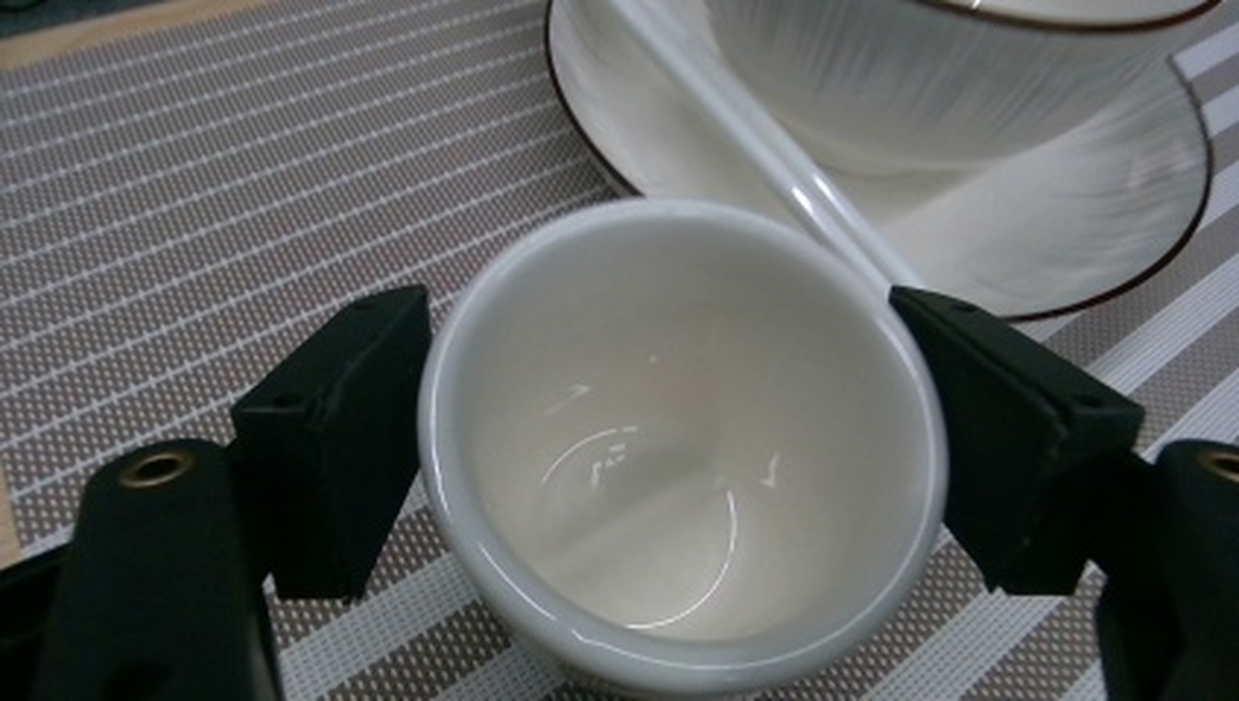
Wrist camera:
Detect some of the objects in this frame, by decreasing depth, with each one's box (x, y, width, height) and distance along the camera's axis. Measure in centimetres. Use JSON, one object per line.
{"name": "white saucer", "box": [546, 0, 664, 318], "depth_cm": 17.3}
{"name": "striped woven placemat", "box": [0, 0, 1239, 698], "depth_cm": 17.0}
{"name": "white spoon", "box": [602, 0, 321, 295], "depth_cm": 15.2}

